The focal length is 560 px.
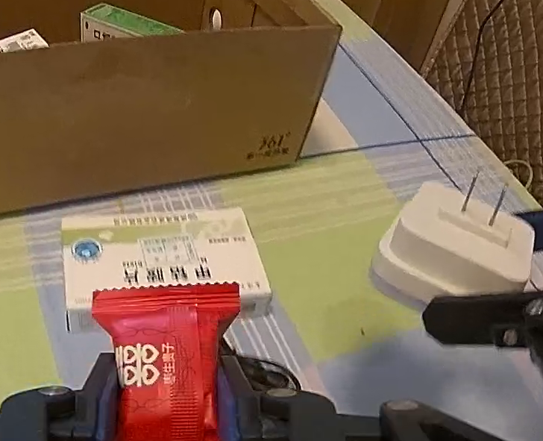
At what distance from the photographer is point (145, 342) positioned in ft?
0.465

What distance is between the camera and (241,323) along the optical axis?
13.41 inches

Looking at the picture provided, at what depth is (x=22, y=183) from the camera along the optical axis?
330 millimetres

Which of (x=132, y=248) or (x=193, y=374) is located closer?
(x=193, y=374)

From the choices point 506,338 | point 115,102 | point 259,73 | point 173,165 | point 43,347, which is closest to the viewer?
point 506,338

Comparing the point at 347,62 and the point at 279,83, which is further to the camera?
the point at 347,62

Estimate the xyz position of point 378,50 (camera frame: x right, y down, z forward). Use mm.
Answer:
(133, -201, 638)

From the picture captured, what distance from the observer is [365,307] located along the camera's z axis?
0.374 meters

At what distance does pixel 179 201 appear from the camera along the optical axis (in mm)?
399

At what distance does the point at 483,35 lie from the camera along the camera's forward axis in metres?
0.962

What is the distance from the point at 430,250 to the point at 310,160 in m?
0.279

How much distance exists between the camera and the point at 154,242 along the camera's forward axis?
0.334 m

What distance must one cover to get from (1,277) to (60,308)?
4.5cm

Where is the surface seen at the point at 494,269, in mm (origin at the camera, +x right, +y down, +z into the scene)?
(81, 17, 188)

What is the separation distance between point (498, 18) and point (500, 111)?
17.2 centimetres

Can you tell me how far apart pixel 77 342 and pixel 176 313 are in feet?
0.581

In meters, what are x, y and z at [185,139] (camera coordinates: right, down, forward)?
(-0.058, -0.055, 0.372)

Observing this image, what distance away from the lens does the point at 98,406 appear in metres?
0.109

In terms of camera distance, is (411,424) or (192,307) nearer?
(411,424)

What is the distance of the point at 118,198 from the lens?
38.3 centimetres

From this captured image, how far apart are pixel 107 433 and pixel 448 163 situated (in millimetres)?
474

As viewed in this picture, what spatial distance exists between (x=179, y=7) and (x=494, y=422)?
0.460 meters

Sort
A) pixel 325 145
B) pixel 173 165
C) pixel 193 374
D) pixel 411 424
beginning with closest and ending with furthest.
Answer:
pixel 411 424, pixel 193 374, pixel 173 165, pixel 325 145
